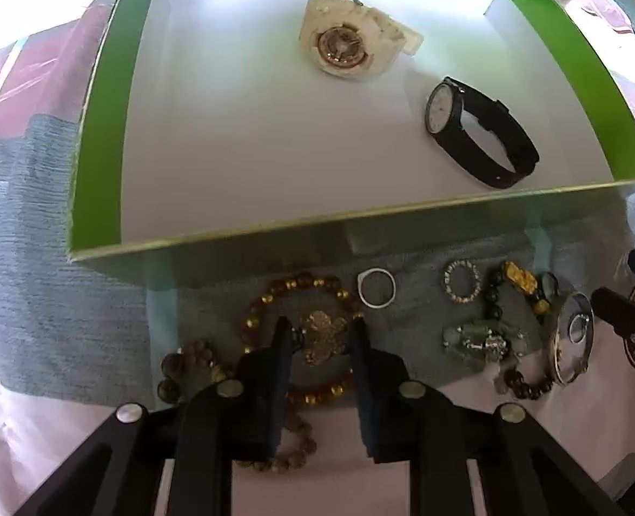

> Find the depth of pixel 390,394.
0.079m.
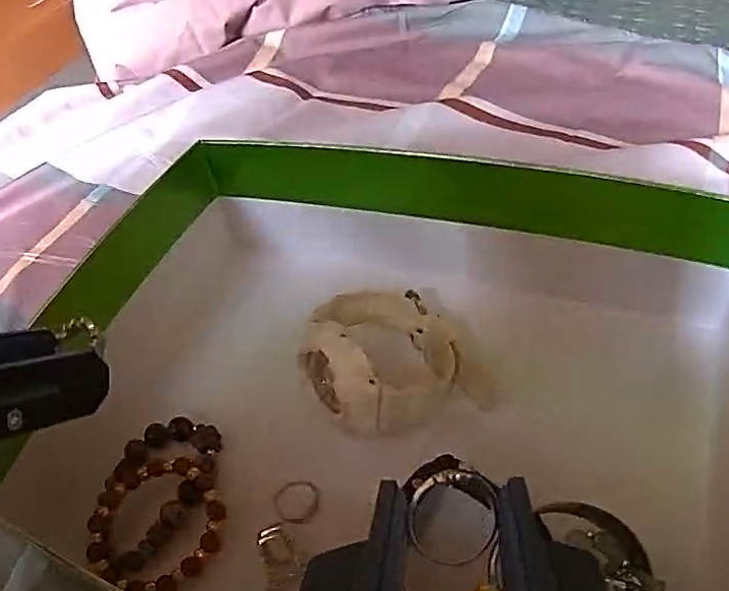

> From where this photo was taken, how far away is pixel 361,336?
0.242m.
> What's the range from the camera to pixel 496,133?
0.393m.
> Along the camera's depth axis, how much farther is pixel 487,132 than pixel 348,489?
0.163m.
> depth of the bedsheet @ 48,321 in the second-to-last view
0.123m.
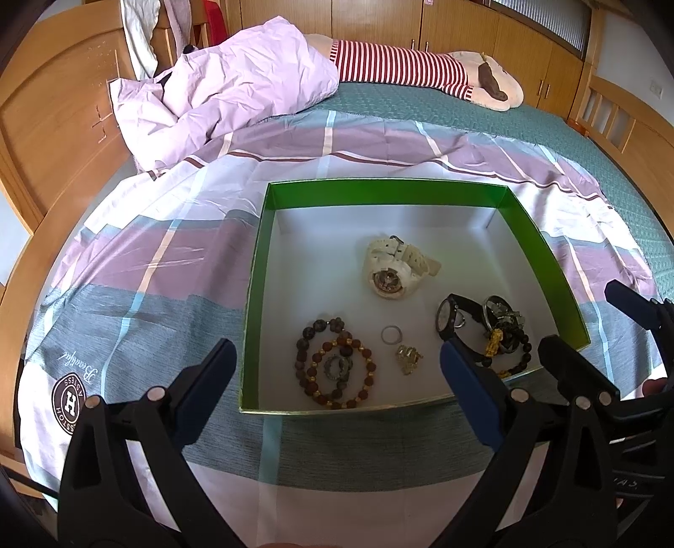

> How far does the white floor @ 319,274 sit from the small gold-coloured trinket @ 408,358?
0.120m.
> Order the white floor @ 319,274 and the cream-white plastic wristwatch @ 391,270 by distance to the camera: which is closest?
The cream-white plastic wristwatch.
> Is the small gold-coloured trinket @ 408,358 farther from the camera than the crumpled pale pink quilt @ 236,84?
No.
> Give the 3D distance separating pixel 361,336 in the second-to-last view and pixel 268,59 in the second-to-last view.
0.375m.
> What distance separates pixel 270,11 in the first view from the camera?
0.181m.
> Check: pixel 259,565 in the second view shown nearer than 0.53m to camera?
Yes.
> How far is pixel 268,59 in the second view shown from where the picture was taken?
0.528m.
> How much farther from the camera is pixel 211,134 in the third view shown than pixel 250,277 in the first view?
0.269m.
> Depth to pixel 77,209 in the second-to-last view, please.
0.429m.
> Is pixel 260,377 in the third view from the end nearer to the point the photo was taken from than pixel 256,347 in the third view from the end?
Yes.
